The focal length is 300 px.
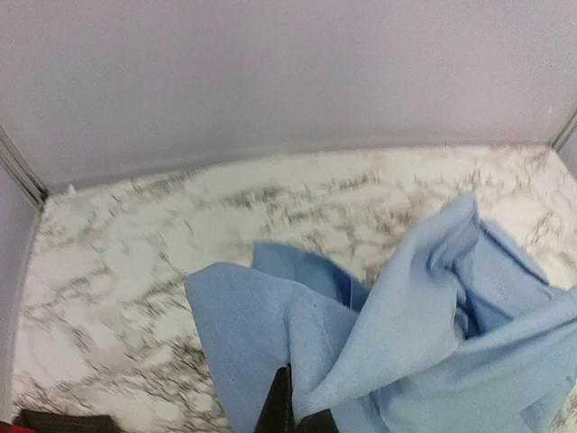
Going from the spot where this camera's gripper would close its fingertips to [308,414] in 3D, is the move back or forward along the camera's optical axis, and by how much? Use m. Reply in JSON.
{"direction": "back", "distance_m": 0.028}

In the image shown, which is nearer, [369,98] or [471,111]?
[369,98]

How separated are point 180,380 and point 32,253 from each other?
33.5 cm

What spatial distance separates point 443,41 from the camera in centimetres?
35.9

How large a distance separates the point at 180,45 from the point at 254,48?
95mm

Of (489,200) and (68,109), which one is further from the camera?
(489,200)

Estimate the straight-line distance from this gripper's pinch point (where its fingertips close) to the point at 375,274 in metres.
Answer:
0.297

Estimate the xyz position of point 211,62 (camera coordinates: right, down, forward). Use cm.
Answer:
(-10.8, -20.9, 35.1)

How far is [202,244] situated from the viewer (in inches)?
15.32

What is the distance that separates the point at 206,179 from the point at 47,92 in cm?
29.0

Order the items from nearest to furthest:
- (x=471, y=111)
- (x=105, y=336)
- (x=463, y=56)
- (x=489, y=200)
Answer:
(x=105, y=336) → (x=463, y=56) → (x=489, y=200) → (x=471, y=111)

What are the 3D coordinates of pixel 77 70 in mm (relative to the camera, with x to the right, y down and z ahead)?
(-293, -205, 304)

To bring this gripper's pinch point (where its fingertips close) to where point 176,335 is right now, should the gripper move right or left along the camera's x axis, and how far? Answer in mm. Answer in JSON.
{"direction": "left", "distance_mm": 139}

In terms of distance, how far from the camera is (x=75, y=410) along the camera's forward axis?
0.829 feet

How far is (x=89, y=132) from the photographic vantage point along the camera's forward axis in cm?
39.0

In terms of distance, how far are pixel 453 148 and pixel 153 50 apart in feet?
1.736

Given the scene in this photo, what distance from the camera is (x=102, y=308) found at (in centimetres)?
33.0

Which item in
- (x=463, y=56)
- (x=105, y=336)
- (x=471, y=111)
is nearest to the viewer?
(x=105, y=336)

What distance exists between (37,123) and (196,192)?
0.980 feet

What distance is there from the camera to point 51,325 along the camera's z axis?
309 millimetres

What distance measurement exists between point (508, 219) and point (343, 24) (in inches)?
15.74

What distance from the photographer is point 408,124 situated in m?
0.495

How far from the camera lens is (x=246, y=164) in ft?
1.541

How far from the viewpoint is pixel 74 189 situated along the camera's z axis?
44.6cm

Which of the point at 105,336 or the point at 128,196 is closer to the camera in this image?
the point at 105,336

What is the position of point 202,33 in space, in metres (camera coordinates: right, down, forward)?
(-0.113, -0.233, 0.315)

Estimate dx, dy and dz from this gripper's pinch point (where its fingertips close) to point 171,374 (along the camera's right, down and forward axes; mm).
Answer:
(-139, 118, 201)
